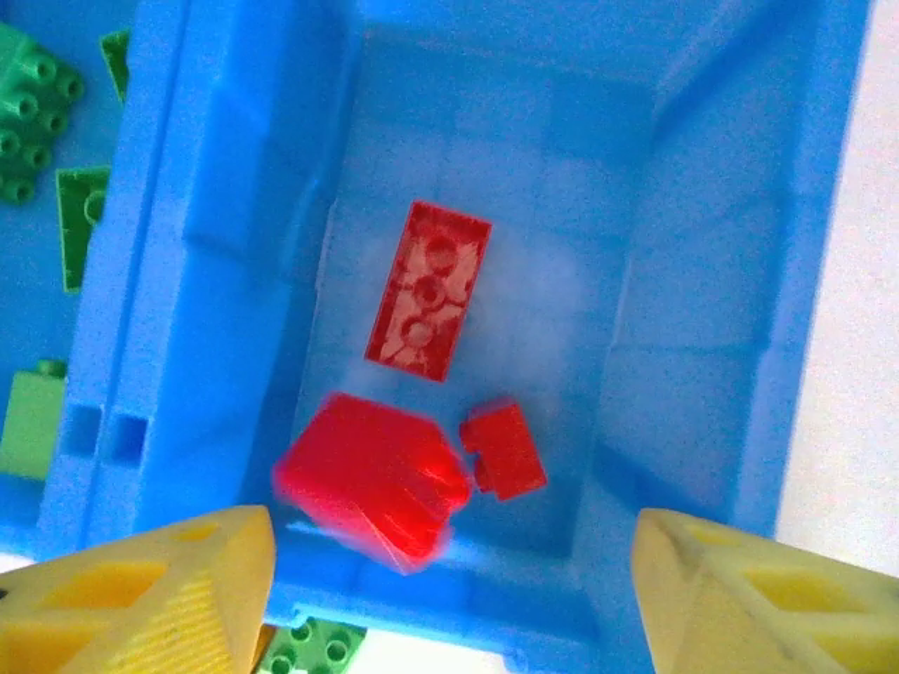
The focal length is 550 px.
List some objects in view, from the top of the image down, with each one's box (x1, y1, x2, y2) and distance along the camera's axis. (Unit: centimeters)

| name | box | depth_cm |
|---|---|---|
| blue plastic bin | [0, 0, 868, 673] | 21.7 |
| blue plastic bin | [0, 0, 136, 555] | 23.3 |
| green toy brick | [100, 29, 129, 103] | 21.4 |
| green toy brick | [56, 166, 110, 292] | 21.6 |
| red toy brick | [365, 202, 490, 382] | 20.2 |
| green toy brick | [0, 361, 66, 480] | 20.2 |
| red toy brick | [459, 399, 548, 500] | 20.0 |
| green toy brick | [256, 618, 367, 674] | 21.5 |

